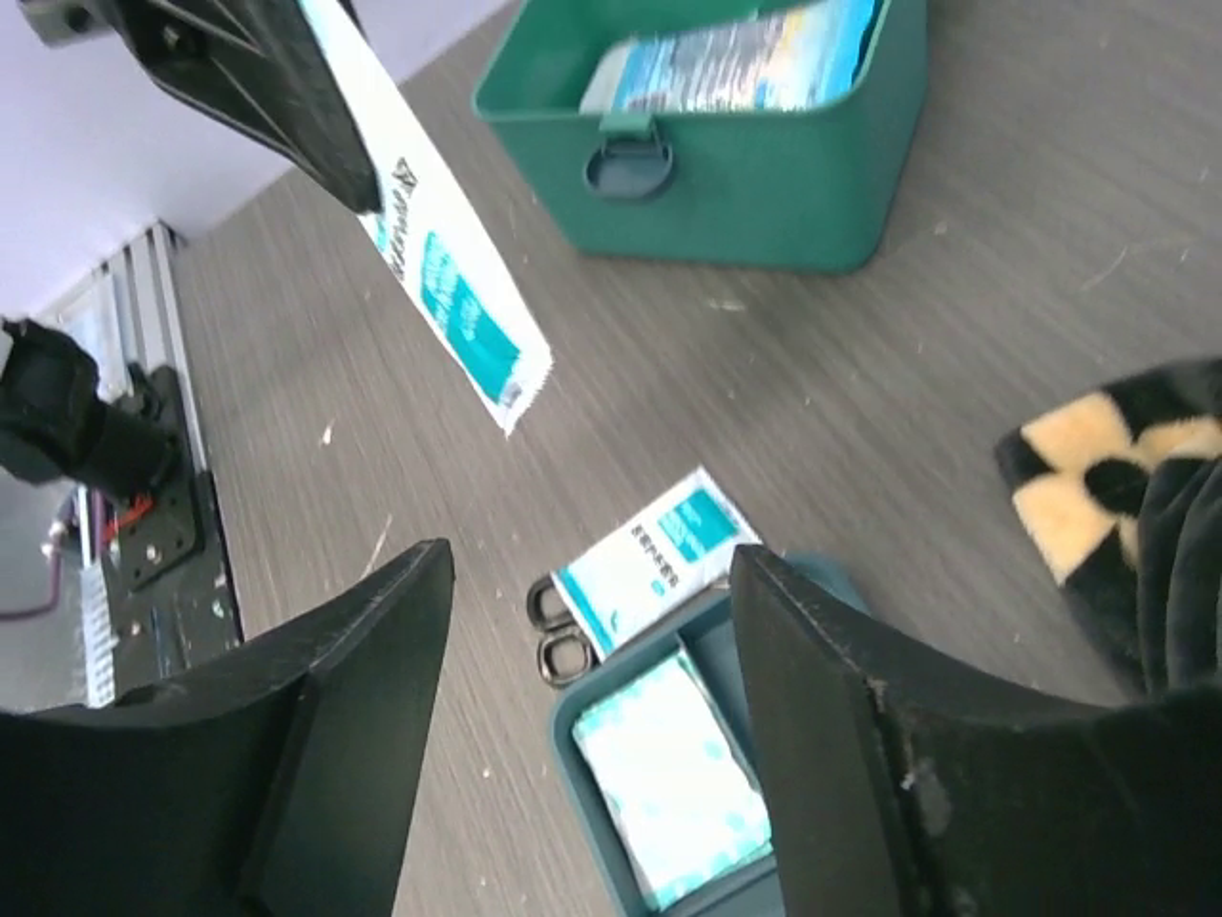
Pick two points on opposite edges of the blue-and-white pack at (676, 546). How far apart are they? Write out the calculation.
True span ~ 10.1 cm
Endpoints: (576, 619), (734, 505)
Span in pixels = sqrt((734 - 576)**2 + (619 - 505)**2) = 195 px
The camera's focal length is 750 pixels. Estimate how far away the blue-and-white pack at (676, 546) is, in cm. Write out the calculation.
Depth = focal length * true span / span in pixels = 750 * 10.1 / 195 = 38.8 cm
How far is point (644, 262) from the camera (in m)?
0.485
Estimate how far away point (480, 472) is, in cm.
46.5
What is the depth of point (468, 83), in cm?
64.5
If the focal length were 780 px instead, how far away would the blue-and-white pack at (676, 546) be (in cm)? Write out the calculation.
Depth = focal length * true span / span in pixels = 780 * 10.1 / 195 = 40.4 cm
